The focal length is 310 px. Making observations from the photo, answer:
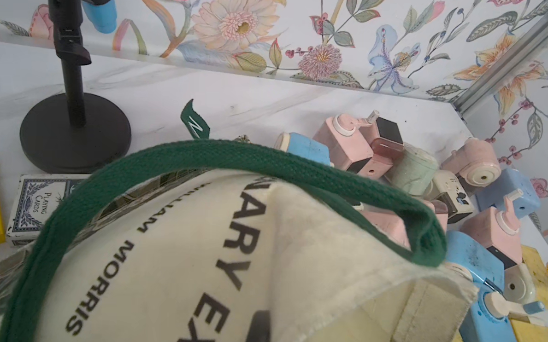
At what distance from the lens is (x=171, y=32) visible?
0.481 meters

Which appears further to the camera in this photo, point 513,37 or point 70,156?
point 513,37

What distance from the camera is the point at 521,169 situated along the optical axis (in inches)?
28.11

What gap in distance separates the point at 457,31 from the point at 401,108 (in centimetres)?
17.7

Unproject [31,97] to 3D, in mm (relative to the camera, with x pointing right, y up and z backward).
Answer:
(-294, 84, -372)

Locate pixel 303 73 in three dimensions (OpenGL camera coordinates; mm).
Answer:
(60, 185, -614)

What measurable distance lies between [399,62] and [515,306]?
463 millimetres

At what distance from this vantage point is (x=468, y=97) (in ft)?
2.634

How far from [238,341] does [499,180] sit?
2.017ft

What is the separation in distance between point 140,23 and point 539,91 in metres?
0.824

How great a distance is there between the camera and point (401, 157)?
470 millimetres

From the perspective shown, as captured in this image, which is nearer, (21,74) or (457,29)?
(21,74)

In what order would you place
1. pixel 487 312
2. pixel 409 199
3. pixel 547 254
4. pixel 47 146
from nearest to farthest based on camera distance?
1. pixel 409 199
2. pixel 47 146
3. pixel 487 312
4. pixel 547 254

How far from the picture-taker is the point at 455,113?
76.0 centimetres

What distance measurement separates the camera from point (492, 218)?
476 mm

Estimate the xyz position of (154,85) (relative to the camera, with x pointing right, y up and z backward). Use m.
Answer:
(-0.177, 0.119, -0.452)

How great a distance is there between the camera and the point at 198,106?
461 millimetres

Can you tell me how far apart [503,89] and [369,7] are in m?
0.458

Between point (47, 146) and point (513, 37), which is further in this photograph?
point (513, 37)

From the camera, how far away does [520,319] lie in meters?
0.423

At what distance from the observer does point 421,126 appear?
2.192 feet

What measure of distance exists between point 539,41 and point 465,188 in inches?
15.45

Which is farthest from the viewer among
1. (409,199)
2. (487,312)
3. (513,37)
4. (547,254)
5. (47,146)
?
(513,37)
